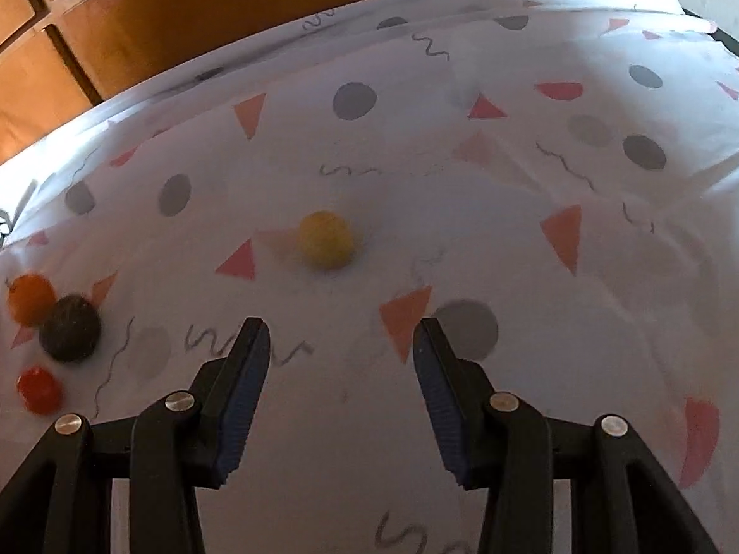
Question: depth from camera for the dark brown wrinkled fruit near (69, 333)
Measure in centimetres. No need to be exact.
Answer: Around 18 cm.

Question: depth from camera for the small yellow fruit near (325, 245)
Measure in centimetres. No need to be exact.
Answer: Around 18 cm.

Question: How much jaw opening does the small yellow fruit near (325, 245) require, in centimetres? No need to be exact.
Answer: Around 3 cm.

